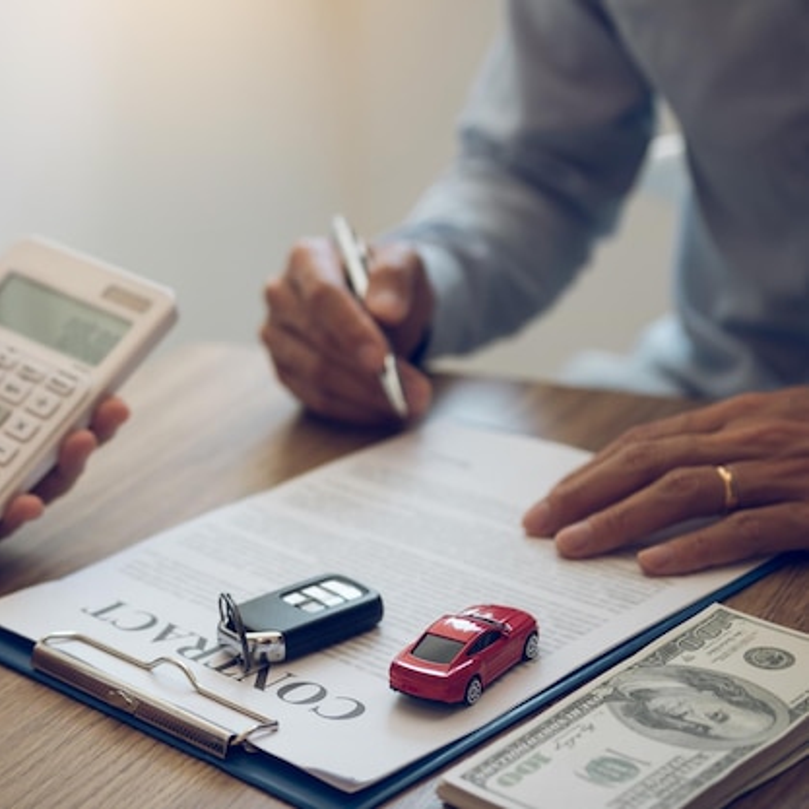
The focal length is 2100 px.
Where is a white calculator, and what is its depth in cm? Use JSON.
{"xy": [10, 383], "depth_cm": 100.9}
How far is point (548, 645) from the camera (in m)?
0.850
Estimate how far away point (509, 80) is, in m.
1.340
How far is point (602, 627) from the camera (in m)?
0.860
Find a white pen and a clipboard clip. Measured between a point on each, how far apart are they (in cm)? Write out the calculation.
White pen: pixel (359, 290), depth ~ 113.3 cm
Clipboard clip: pixel (144, 701), depth ~ 83.1 cm
Gap across the image ~ 20.9 cm
Depth gap = 113.3 - 83.1 = 30.2 cm
Distance = sqrt(gap across the image**2 + depth gap**2) = sqrt(20.9**2 + 30.2**2) = 36.7 cm
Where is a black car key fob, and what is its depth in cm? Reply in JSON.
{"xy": [297, 619], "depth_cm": 86.0}
